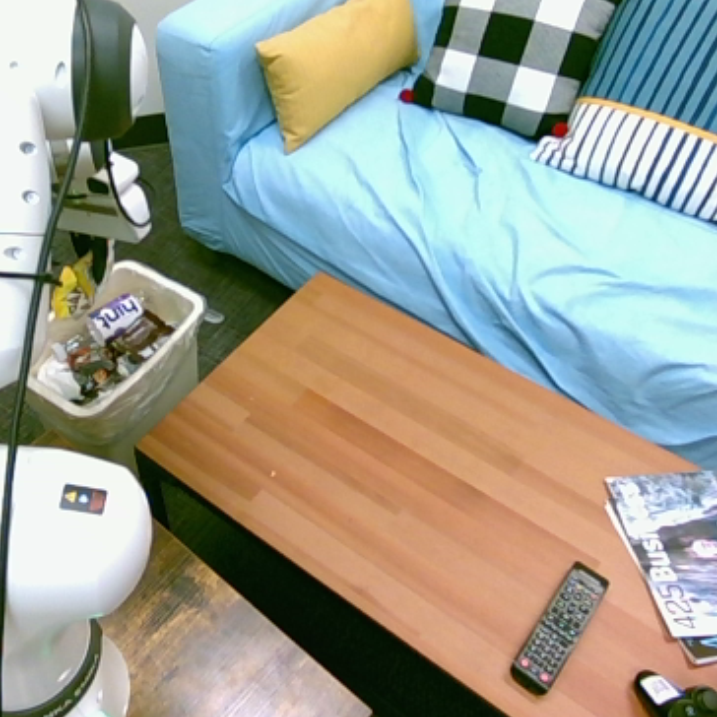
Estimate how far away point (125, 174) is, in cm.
104.4
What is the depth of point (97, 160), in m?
0.93
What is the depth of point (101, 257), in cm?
114.5
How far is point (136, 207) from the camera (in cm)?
105.8
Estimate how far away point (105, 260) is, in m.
1.16
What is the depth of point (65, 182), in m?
0.94
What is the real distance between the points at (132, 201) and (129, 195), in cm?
1.0
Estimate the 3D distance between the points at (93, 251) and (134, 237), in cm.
9.7
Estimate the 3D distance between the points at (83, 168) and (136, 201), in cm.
13.9
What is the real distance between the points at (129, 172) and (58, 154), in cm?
15.4
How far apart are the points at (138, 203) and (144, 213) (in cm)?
1.9
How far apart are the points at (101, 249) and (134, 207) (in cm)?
11.4
